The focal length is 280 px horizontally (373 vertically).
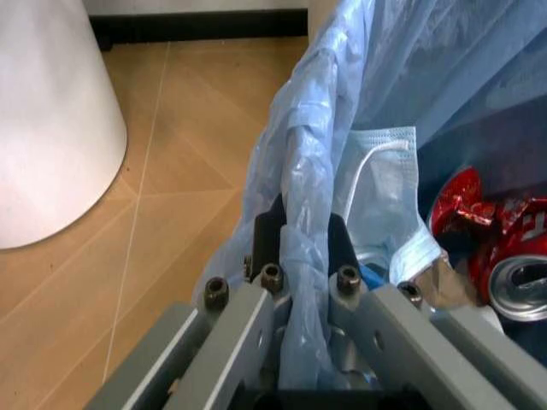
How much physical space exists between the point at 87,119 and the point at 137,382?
21.25 inches

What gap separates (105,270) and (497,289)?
55.0cm

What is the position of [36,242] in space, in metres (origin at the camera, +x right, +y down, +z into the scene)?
(-0.442, 0.050, 0.523)

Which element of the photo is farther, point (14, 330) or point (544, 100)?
point (14, 330)

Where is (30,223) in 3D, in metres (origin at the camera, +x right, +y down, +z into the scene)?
(-0.422, 0.021, 0.487)

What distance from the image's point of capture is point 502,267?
0.585ft

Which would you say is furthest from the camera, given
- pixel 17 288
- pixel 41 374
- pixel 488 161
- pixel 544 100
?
pixel 17 288

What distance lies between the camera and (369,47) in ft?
0.520

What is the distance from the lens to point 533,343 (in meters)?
0.185

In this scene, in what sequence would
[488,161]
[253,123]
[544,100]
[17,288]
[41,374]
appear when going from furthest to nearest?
1. [253,123]
2. [17,288]
3. [41,374]
4. [488,161]
5. [544,100]

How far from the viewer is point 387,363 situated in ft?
0.251

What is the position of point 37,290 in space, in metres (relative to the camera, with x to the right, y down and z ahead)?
(-0.406, 0.110, 0.482)

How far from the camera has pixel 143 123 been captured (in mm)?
672

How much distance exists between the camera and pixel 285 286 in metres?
0.093

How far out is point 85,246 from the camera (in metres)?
0.521

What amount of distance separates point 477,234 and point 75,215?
62.1 cm

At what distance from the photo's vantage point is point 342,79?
0.128 m

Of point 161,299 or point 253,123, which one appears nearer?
point 161,299

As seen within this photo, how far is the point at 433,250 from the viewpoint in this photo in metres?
0.197

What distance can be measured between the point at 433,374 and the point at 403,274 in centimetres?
14.1

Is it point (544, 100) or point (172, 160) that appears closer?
point (544, 100)

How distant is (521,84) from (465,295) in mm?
108

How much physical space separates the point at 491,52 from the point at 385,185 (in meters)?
0.083
